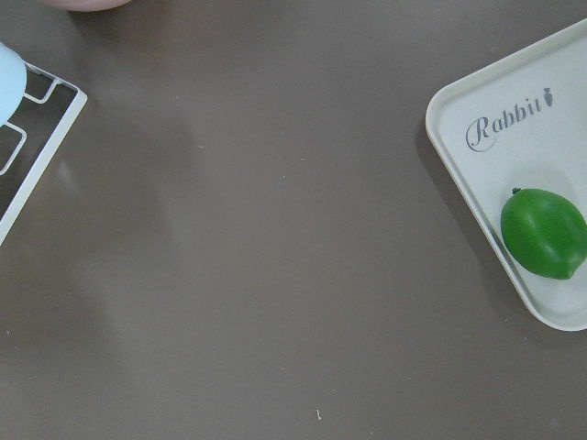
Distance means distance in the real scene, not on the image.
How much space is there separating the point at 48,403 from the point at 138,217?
16.6cm

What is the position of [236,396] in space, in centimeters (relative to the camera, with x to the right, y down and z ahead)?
(-4.6, 13.8, 33.8)

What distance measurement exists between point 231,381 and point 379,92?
27.4cm

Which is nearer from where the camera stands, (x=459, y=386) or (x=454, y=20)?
(x=459, y=386)

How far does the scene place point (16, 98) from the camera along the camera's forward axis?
292mm

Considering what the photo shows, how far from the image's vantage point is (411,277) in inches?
13.67

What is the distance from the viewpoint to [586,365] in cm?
33.1

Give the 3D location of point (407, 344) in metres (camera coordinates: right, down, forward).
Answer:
(0.090, 0.097, 0.339)

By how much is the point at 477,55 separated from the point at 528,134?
83 millimetres

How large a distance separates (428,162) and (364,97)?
0.261 feet

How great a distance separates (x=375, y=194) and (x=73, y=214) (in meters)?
0.259

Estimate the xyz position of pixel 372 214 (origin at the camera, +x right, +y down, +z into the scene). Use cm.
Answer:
(6.6, -0.7, 35.7)

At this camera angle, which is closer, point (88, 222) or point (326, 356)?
point (326, 356)

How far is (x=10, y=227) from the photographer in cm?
36.6

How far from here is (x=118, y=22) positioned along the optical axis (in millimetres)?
395

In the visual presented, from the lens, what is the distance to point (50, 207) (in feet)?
1.211

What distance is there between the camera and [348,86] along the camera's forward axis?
0.376m

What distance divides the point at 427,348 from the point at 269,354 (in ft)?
0.413

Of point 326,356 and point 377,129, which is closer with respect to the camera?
point 326,356

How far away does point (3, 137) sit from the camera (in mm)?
368

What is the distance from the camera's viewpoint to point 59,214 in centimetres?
36.8
